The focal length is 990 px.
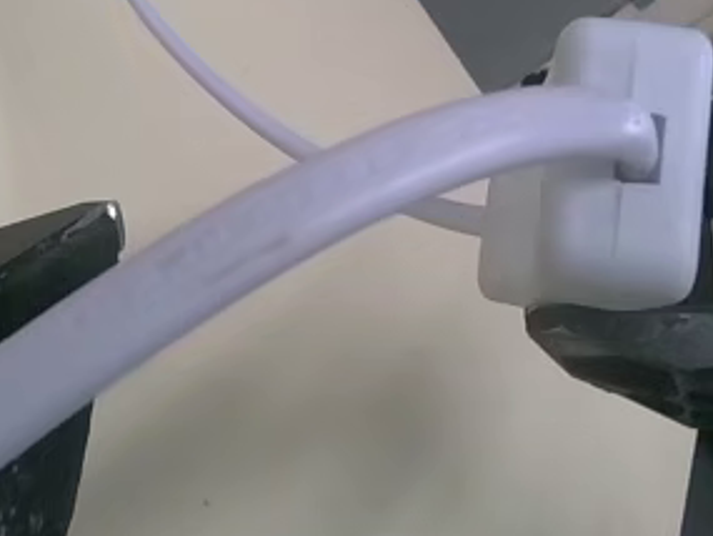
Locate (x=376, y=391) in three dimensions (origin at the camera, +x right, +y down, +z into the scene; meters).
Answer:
(0.007, 0.039, 0.325)

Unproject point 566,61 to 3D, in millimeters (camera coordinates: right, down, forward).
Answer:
(20, -19, 91)

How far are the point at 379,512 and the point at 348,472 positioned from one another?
1.5 centimetres

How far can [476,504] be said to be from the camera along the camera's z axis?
1.122ft

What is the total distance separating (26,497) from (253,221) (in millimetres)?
33

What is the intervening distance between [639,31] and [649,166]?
0.050 ft

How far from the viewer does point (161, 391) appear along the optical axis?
0.806 ft

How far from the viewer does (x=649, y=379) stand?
0.440 ft

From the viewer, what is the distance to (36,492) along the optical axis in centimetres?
7.9

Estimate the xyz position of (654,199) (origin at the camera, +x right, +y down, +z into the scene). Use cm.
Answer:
(2.6, -0.6, 8.7)

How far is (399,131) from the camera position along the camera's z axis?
6.4cm

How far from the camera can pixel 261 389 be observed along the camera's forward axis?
278 mm

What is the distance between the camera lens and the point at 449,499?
329 millimetres

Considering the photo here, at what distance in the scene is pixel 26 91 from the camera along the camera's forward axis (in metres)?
0.26

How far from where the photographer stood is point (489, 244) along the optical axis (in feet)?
0.33
